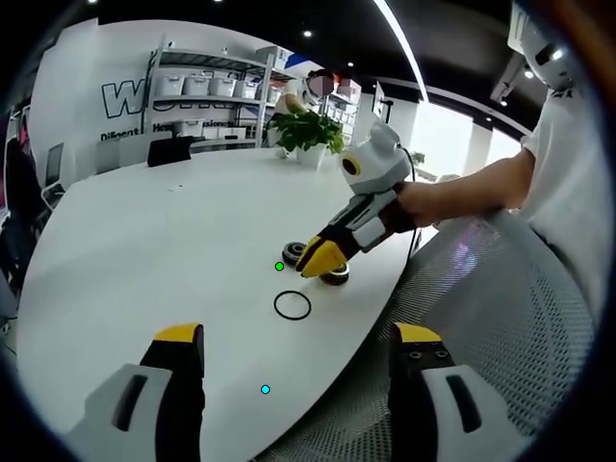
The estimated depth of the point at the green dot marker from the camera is 11.4 inches.
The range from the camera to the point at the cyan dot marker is 5.4 inches.
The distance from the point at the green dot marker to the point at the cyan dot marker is 7.0 inches.
